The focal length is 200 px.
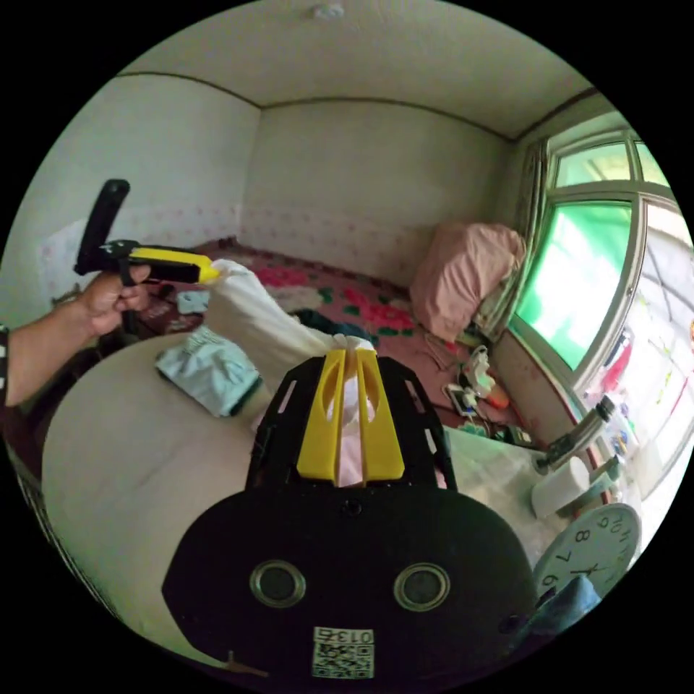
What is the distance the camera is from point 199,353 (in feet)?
1.617

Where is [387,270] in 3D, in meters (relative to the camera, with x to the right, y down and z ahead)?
(0.430, -0.949, 2.132)

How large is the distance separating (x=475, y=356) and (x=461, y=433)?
0.535 m

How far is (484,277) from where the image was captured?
45.69 inches

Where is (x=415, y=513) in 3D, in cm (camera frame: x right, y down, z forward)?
(1.7, 4.2, 4.2)

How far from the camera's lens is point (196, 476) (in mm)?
317

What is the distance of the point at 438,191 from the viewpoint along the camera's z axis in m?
1.618

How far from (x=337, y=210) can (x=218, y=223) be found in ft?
4.915

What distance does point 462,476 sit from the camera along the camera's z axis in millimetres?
410

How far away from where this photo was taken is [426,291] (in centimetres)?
140.5

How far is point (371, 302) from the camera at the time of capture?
5.012 feet

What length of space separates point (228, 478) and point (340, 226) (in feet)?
7.879

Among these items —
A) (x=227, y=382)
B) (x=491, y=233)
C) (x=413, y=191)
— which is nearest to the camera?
(x=227, y=382)

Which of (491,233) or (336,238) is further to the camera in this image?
(336,238)

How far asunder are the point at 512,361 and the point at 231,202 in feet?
10.988

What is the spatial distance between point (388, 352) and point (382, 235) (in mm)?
1635

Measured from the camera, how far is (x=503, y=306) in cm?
118.1

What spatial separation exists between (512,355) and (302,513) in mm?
1451

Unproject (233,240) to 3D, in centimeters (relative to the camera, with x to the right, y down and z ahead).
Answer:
(-157.5, -155.1, 223.3)

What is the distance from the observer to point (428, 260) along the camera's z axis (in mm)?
1609

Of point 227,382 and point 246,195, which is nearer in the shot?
point 227,382

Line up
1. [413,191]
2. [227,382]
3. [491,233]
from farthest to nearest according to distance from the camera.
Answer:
[413,191], [491,233], [227,382]

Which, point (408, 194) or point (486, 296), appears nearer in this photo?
point (486, 296)
